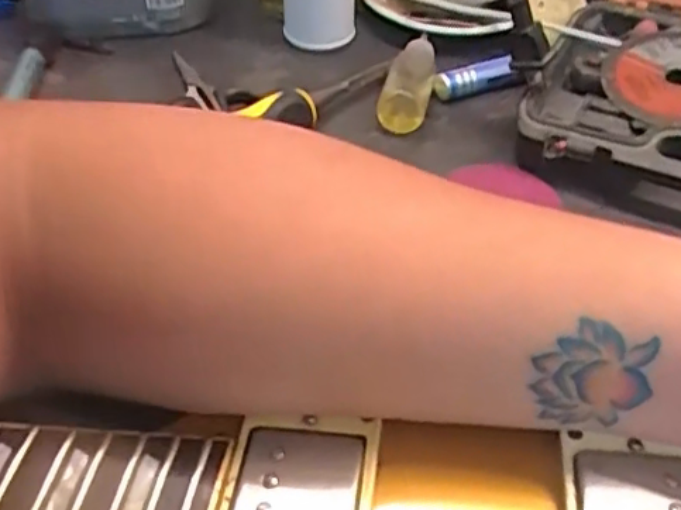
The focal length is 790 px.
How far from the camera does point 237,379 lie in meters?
0.25

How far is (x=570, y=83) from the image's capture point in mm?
497

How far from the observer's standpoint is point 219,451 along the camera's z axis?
251 mm

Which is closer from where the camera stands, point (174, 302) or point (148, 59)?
point (174, 302)

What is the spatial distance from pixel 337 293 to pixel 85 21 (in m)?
0.42

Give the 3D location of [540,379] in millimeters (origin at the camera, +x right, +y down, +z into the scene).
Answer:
(58, 36, 225)

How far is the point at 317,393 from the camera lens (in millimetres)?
252

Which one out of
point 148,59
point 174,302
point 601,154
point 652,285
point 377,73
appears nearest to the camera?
point 652,285

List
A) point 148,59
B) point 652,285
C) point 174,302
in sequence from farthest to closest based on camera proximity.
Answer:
point 148,59 > point 174,302 > point 652,285

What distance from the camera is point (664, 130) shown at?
429 mm

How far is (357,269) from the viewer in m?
0.23

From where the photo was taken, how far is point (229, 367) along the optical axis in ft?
0.83

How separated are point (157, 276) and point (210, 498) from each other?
2.73 inches

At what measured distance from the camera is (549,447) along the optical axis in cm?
24.7

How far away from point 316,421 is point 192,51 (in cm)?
41.1

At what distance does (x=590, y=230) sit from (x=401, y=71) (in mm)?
286

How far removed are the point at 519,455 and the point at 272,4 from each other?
1.348ft

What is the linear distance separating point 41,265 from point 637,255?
0.18 metres

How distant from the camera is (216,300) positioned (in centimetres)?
24.4

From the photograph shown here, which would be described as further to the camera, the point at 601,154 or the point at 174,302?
the point at 601,154

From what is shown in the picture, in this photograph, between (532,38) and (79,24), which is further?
(79,24)

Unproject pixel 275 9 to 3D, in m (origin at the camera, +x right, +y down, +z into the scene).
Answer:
(-0.046, -0.177, 0.569)

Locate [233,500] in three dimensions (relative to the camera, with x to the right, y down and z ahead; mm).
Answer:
(-32, 74, 240)
